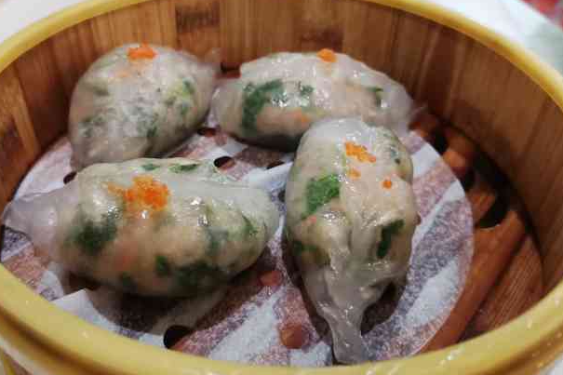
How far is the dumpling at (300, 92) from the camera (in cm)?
16.6
